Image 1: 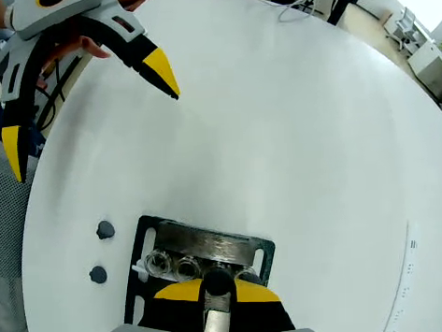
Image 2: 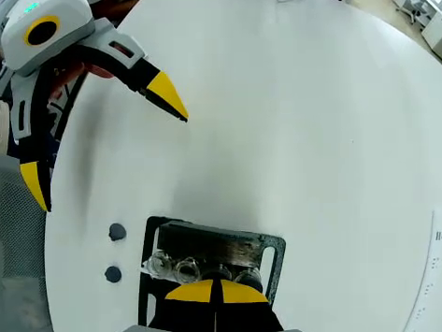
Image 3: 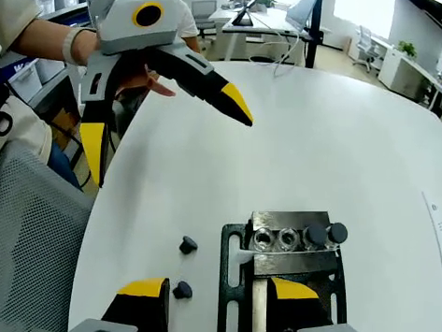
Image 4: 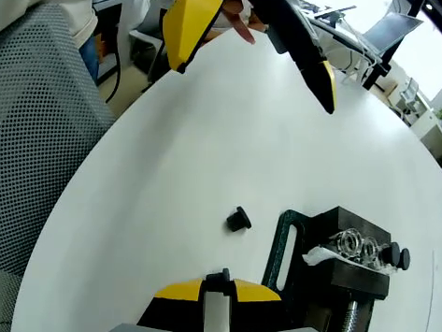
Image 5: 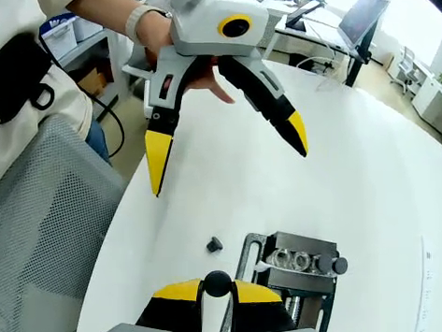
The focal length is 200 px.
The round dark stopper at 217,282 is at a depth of 110 millimetres.
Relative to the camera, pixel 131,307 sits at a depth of 178 millimetres.
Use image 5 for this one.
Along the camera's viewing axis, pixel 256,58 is 190 millimetres out.
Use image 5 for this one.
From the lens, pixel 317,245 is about 193 millimetres away.
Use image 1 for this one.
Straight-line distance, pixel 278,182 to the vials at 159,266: 144 millimetres.
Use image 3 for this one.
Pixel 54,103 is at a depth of 1095 millimetres.
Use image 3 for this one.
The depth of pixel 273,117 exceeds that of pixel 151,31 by 204 millimetres.
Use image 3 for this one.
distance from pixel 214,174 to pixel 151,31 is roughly 192 millimetres
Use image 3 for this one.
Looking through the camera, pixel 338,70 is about 2651 millimetres away.
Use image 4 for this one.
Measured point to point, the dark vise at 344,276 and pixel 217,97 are 225 millimetres apart.
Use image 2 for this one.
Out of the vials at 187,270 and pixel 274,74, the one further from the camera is pixel 274,74.
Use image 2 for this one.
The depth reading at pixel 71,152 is 221 millimetres.
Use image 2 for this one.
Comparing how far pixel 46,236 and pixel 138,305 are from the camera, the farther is pixel 46,236.
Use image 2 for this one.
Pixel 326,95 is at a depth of 212 millimetres.
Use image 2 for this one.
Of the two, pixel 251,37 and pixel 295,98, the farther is pixel 251,37.
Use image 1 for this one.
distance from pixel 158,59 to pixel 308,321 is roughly 312 millimetres
